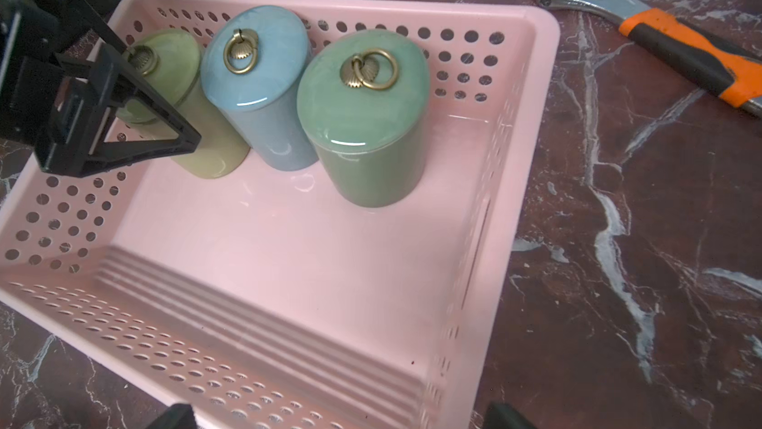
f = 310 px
### Suppose you stand behind the camera facing the same way. Which shoulder, left or right, is the wrench at x=695, y=48 farther from?
Left.

### Does the right half of the photo contain more or less of the wrench at x=695, y=48 than the left half?
More.

